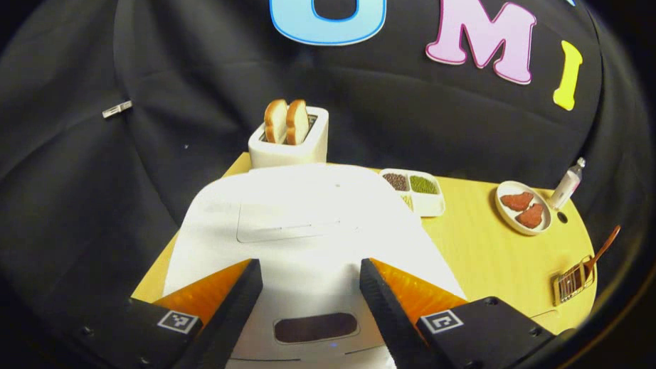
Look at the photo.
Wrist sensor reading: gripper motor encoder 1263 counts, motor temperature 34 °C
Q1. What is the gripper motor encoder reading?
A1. 1263 counts

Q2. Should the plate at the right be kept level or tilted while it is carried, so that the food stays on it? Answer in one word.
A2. Level

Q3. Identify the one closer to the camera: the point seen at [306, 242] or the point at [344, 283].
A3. The point at [344, 283].

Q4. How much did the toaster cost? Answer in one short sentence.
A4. The photo doesn't show the toaster's price, so I can't tell.

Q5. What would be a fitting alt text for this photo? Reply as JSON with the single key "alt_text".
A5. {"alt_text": "Wrist-camera view of a gripper over a wooden table with a white toaster holding bread, a plate of meat and a divided tray, against black cloth"}

